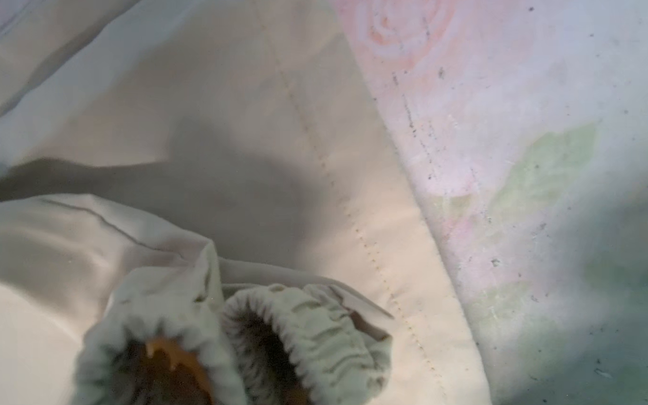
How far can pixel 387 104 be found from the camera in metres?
0.148

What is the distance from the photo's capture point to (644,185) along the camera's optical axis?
0.568 ft

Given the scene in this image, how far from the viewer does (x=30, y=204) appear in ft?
0.374

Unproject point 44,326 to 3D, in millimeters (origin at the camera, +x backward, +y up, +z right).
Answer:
(-122, -51, -127)

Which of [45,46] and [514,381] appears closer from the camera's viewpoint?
[45,46]

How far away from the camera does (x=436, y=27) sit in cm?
14.6

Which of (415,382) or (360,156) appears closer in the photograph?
(360,156)

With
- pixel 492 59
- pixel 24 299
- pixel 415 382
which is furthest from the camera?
pixel 415 382

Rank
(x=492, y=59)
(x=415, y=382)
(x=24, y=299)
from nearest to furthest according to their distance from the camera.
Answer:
(x=24, y=299) → (x=492, y=59) → (x=415, y=382)

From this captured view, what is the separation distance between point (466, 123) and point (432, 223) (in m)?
0.043

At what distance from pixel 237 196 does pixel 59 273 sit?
8.0 cm

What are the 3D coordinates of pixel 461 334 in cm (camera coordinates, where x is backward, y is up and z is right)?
(-17.6, -6.8, 7.3)

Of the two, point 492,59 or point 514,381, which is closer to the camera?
point 492,59

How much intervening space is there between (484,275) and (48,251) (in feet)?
0.662

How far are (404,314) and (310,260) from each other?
2.30 inches

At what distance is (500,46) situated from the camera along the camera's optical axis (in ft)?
0.495

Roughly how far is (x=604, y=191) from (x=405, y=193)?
0.306ft

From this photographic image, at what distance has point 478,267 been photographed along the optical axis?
0.557 ft

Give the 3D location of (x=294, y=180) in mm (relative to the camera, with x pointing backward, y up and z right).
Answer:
(-146, 8, -14)

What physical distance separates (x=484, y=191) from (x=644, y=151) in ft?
0.231

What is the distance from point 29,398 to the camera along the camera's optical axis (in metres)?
0.131

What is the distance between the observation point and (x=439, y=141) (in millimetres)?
154

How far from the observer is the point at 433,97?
0.150 meters
